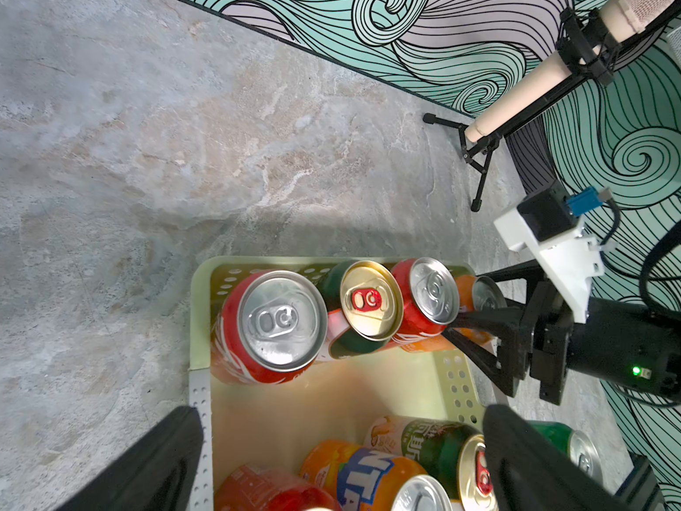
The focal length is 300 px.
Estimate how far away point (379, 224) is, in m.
0.41
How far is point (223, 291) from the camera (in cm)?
19.3
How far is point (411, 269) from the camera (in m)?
0.24
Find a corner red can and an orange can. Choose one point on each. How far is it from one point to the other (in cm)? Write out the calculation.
Corner red can: pixel (269, 330), depth ≈ 16.5 cm
Orange can: pixel (371, 480), depth ≈ 17.9 cm
Difference in the image plane ≈ 10.6 cm
Depth difference = 17.9 - 16.5 = 1.4 cm
Total distance = √(difference in the image plane² + depth difference²) = √(10.6² + 1.4²) = 10.7 cm
